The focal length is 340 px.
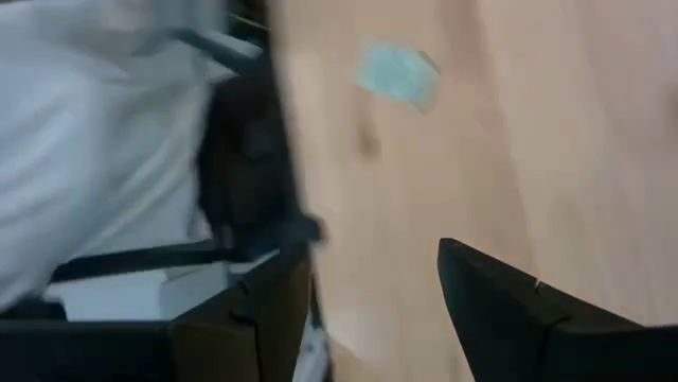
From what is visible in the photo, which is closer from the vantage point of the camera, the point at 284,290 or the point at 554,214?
the point at 284,290

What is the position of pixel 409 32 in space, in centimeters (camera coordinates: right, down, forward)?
(4.6, -10.8, 22.9)

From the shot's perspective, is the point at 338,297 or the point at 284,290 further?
the point at 338,297

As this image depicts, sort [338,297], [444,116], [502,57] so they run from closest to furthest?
[502,57] < [444,116] < [338,297]

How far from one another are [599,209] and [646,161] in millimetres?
28

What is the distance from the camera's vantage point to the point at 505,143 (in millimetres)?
193

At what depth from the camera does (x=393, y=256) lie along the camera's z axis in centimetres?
25.0

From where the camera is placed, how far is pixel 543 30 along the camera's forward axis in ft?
0.58

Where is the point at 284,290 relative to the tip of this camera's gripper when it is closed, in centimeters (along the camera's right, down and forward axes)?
(-2.3, 0.2, -3.5)

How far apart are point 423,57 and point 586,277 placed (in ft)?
0.52

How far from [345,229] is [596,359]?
23.4 cm

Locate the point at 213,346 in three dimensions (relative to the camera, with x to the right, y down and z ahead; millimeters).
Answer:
(-16, 20, 43)

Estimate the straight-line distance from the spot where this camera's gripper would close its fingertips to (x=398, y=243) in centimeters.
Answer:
14.2

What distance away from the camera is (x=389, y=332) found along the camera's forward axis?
0.26 metres

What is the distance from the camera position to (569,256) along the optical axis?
17.5 cm

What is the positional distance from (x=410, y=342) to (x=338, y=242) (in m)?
0.09

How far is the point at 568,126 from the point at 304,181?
0.669ft

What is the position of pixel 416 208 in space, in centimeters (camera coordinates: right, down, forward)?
(5.2, 1.1, 23.4)

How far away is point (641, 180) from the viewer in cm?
15.4

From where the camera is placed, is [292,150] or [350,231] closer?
[350,231]

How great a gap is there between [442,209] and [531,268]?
2.39 inches

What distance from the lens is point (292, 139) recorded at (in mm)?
318

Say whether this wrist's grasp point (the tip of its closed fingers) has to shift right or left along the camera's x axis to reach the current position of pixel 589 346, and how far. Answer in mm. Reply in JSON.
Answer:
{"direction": "right", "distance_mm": 26}

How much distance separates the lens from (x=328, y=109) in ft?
0.93

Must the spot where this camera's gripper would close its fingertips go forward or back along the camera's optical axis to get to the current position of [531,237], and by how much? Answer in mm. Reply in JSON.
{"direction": "forward", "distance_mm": 78}

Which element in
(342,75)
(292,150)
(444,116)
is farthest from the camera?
(292,150)

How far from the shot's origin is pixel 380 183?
25.4cm
